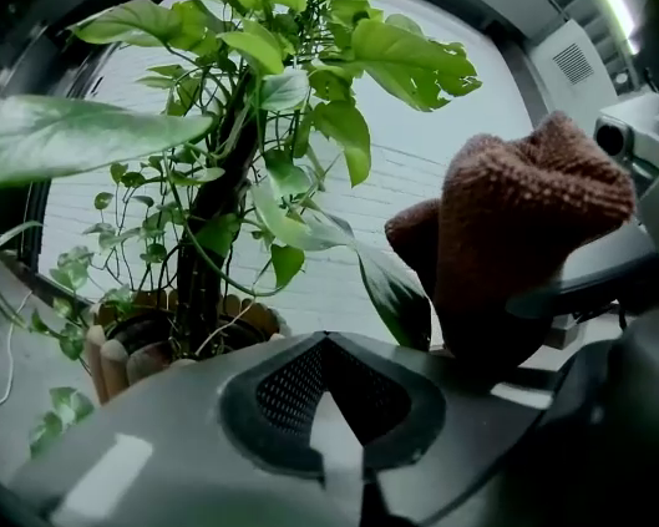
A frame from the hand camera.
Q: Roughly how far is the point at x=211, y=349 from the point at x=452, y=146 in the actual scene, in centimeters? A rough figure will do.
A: That's roughly 124 cm.
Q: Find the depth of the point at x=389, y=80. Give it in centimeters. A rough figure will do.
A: 25 cm, roughly.
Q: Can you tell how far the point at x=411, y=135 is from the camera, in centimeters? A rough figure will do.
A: Looks like 71 cm.
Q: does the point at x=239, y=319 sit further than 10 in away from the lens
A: Yes
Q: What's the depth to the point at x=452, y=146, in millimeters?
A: Approximately 755 mm.
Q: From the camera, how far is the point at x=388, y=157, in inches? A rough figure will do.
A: It's roughly 28 in from the lens.
